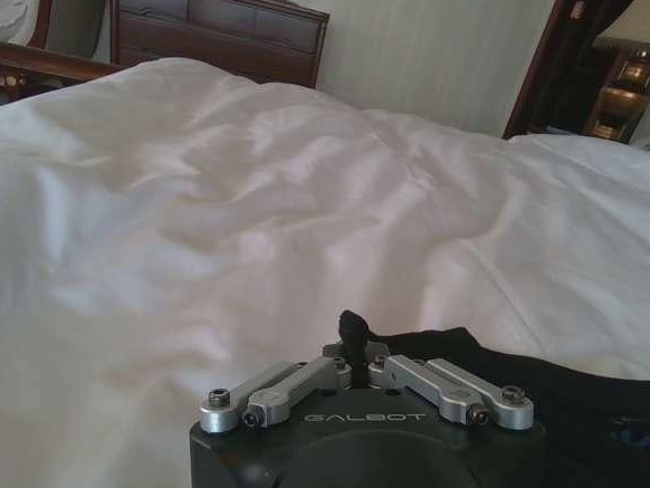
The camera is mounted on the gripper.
Query: The spot at pixel (548, 312) — depth?
a) 0.327 m b) 0.232 m
Result: a) 0.327 m
Query: Out of the spot at pixel (615, 290) and the spot at pixel (357, 302), which is closer in?
a) the spot at pixel (357, 302) b) the spot at pixel (615, 290)
Result: a) the spot at pixel (357, 302)
Query: What is the distance between the camera and the spot at pixel (35, 38)?
a) 2.095 m b) 1.428 m c) 0.973 m
Result: a) 2.095 m
Query: how much behind the spot at pixel (222, 327) is the spot at pixel (513, 11)
a) 5.990 m b) 0.584 m c) 1.270 m d) 2.758 m
Result: d) 2.758 m
Query: Taking 0.24 m as the threshold, is the spot at pixel (481, 302) beyond it from the camera?
a) No b) Yes
Result: b) Yes
Query: Find the real distance, not the image one, between the spot at pixel (481, 302) and the spot at pixel (548, 312).
a) 0.106 m b) 0.200 m c) 0.057 m
Result: c) 0.057 m
